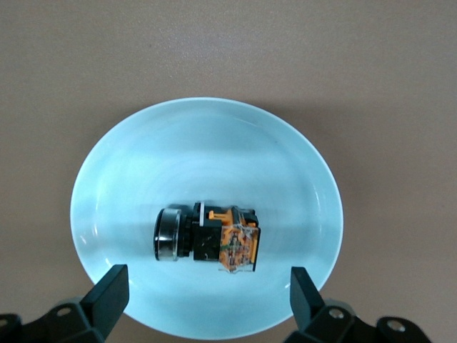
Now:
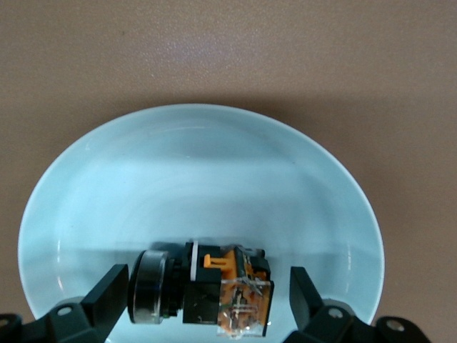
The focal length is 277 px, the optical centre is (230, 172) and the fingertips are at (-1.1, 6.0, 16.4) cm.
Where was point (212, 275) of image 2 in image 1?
[215, 224]
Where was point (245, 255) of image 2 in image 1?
[240, 213]
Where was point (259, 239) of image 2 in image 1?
[251, 201]
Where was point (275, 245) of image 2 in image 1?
[263, 207]
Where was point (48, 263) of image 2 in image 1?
[89, 219]
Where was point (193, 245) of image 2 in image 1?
[201, 204]
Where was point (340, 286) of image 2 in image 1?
[313, 238]
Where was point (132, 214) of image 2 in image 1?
[153, 182]
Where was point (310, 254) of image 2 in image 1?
[290, 214]
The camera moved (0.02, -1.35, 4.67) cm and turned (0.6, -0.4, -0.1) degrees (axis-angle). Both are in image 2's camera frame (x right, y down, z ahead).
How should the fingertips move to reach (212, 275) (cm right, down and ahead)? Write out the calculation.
In image 1: (215, 224)
Lens distortion: small
With the camera's turn undone = (215, 224) rotated by (-0.6, 0.4, 0.1) degrees = (217, 227)
Disparity in y = 227 - 275 = -48 px
Pixels from centre = 227 - 172 = 55 px
Depth = (focal length * move down - pixels from centre * move ahead) / disparity = (277 * (-1.35) - 55 * 4.67) / (-48) = (-373.95 - 256.85) / (-48) = -630.8 / (-48) = 13.1 cm
Right of the camera = (x - centre x) * depth / focal length = (212 - 230) * 13.1 / 277 = -0.9 cm
Down from the camera = (y - centre y) * depth / focal length = (275 - 172) * 13.1 / 277 = 4.9 cm
From the fingertips = (right, down, depth) - fingertips = (-0.9, 4.9, 13.1) - (-1.1, 6.0, 16.4) = (0.2, -1.1, -3.3) cm
Would closing now pinch that exact spot? maybe
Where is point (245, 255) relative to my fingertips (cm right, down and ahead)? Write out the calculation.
In image 1: (240, 213)
Lens distortion: small
With the camera's turn undone = (240, 213) rotated by (-0.6, 0.4, 0.1) degrees = (242, 216)
Disparity in y = 216 - 255 = -39 px
Pixels from centre = 216 - 172 = 44 px
Depth = (focal length * move down - pixels from centre * move ahead) / disparity = (277 * (-1.35) - 44 * 4.67) / (-39) = (-373.95 - 205.48) / (-39) = -579.43 / (-39) = 14.9 cm
Right of the camera = (x - centre x) * depth / focal length = (245 - 230) * 14.9 / 277 = 0.8 cm
Down from the camera = (y - centre y) * depth / focal length = (255 - 172) * 14.9 / 277 = 4.5 cm
From the fingertips = (right, down, depth) - fingertips = (0.8, 4.5, 14.9) - (-1.1, 6.0, 16.4) = (1.9, -1.5, -1.5) cm
Would closing now pinch that exact spot? maybe
